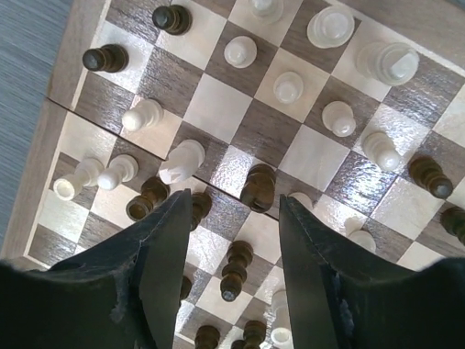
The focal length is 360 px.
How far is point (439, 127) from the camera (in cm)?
18.8
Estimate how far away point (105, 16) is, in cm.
19.4
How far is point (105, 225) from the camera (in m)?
0.236
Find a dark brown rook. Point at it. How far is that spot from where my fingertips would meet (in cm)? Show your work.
Where the fingertips would meet: at (233, 202), depth ≈ 14.9 cm
Dark brown rook: at (239, 255), depth ≈ 21.4 cm
Ahead = object depth - fingertip depth = 21.4 - 14.9 = 6.5 cm
Right of the fingertips ≈ 0.3 cm
Down from the fingertips ≈ 3.9 cm
Total distance = √(ahead² + right² + down²) = √(6.5² + 0.3² + 3.9²) = 7.6 cm
